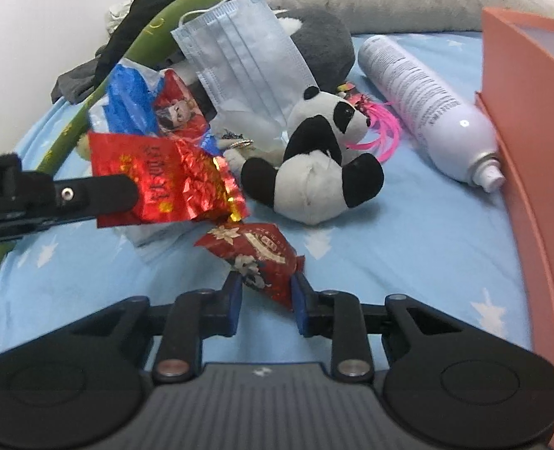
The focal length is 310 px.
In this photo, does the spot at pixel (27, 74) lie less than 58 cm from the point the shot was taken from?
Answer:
No
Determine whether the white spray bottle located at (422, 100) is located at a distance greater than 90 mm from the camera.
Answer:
Yes
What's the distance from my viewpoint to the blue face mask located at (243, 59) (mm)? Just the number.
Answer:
248
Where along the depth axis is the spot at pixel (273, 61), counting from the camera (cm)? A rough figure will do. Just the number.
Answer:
25
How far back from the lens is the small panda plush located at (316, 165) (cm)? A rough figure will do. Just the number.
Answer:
21
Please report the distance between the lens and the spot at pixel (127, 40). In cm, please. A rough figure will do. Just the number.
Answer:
44
